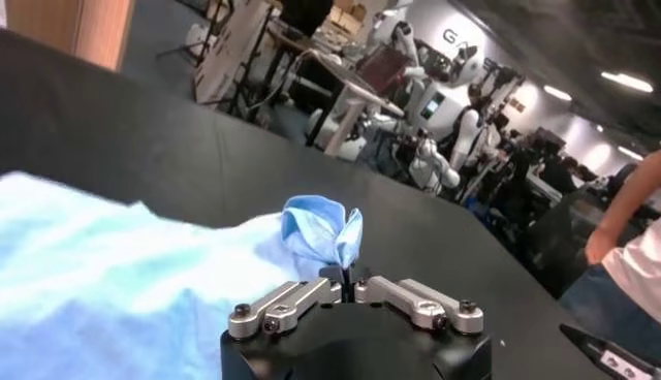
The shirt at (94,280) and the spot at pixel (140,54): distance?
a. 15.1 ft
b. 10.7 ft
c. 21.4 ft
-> b. 10.7 ft
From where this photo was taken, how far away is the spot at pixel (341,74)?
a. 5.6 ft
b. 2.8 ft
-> a. 5.6 ft
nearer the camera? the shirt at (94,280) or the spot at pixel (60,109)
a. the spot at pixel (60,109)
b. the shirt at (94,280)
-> b. the shirt at (94,280)
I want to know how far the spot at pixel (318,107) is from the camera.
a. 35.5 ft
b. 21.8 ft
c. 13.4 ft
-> c. 13.4 ft
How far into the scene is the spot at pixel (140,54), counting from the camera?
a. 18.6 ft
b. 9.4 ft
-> b. 9.4 ft
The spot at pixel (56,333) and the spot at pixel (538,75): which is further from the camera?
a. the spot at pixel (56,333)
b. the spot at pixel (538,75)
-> b. the spot at pixel (538,75)
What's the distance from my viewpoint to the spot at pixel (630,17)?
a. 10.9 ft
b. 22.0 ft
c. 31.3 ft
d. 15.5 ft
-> d. 15.5 ft
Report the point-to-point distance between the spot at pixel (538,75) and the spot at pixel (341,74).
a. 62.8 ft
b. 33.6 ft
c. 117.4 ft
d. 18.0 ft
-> d. 18.0 ft
